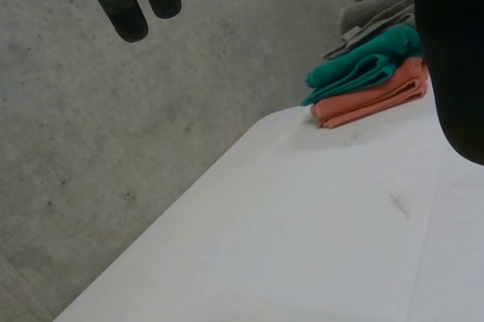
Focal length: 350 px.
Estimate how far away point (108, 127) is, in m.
0.68
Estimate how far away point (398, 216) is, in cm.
37.2
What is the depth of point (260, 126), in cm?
91.8
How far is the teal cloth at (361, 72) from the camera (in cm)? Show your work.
Physical size ≈ 7.3 cm
Edges: (350, 51), (369, 87)
Size in pixels = √((369 − 350)² + (87 − 51)²) = 41 px
Distance from the camera = focal length × physical size / size in pixels = 350 × 7.3 / 41 = 62.3 cm
